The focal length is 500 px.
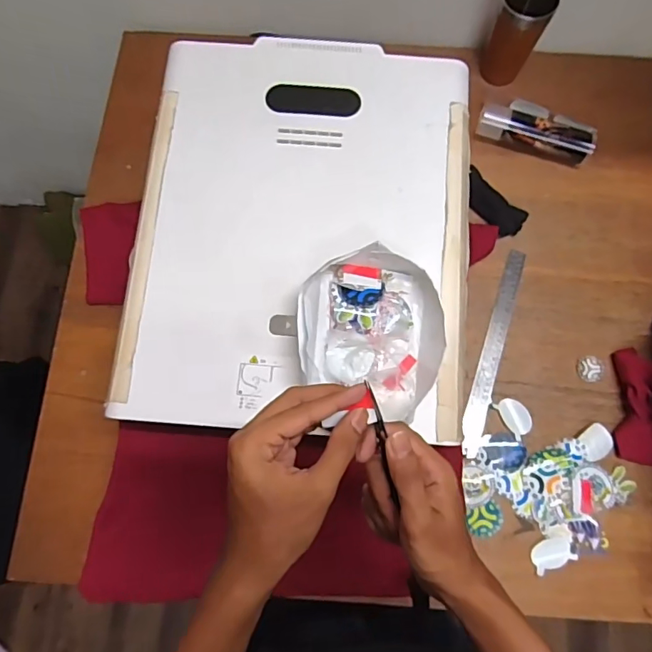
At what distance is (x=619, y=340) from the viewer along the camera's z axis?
748mm

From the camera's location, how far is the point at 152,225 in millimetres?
613

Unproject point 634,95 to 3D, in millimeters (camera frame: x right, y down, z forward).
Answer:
(504, -377, 817)

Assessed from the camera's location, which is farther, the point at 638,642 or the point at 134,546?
the point at 638,642

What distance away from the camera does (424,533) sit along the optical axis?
1.143 ft

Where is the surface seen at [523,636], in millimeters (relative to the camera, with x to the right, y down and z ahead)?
(139, 219, 352)

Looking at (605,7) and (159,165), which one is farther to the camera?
(605,7)

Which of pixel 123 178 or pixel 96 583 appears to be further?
pixel 123 178

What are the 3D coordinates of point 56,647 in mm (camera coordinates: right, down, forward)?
(-717, 856, 1332)

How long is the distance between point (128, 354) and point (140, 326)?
3.4 centimetres

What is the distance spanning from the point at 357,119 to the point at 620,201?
0.460 meters

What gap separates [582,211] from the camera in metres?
0.800

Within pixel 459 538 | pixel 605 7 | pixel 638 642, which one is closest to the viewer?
pixel 459 538

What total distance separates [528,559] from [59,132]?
2223 mm

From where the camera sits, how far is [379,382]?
1.832ft

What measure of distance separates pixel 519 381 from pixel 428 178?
1.065 feet

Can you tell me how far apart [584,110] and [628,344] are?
0.397 metres

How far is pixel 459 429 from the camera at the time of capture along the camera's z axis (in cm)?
56.2

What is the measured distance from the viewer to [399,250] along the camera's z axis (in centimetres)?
61.2

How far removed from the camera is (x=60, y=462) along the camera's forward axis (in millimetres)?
712

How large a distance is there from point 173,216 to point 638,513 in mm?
732

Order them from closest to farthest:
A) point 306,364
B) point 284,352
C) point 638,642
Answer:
1. point 306,364
2. point 284,352
3. point 638,642

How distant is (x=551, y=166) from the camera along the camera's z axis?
0.815 m
